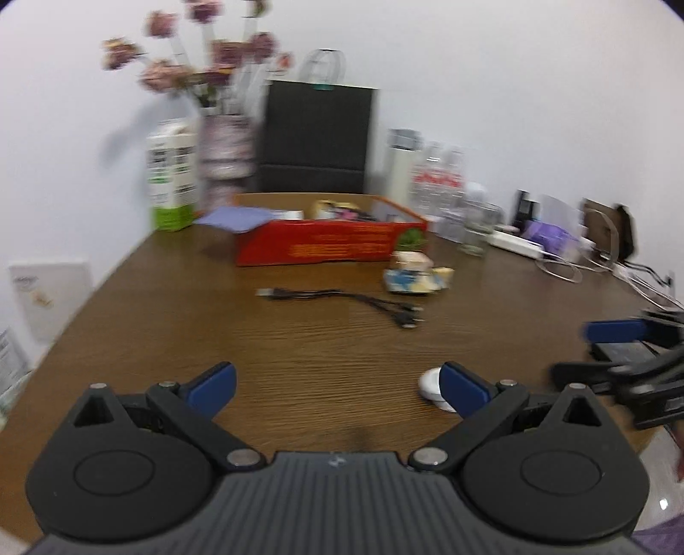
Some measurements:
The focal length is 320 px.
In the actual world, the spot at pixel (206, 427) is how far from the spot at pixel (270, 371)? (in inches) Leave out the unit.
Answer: 8.1
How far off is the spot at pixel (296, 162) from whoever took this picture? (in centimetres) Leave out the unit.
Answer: 66.6
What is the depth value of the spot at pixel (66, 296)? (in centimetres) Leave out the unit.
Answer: 78.3
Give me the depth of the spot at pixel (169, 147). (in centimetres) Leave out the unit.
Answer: 50.9
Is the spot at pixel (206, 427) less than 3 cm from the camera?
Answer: no
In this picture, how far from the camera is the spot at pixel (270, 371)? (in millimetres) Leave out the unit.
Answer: 269
